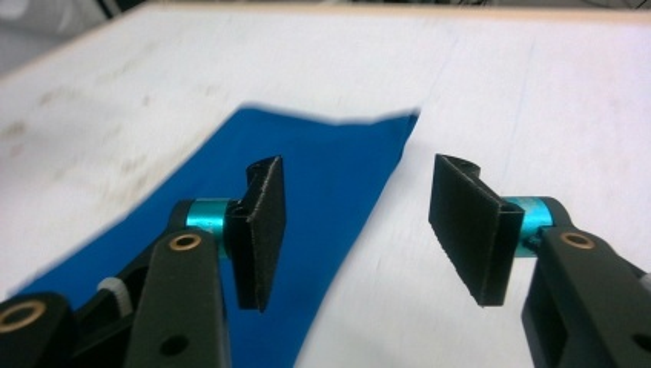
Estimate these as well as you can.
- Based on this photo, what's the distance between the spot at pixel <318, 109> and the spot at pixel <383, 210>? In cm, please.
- About 13.1 cm.
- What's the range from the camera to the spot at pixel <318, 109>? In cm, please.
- About 30.6 cm.
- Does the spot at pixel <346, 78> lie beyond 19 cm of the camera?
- Yes.
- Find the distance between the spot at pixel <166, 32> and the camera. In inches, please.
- About 20.6 in.
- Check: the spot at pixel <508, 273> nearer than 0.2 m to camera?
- Yes.
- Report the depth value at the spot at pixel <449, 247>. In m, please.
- About 0.098 m.
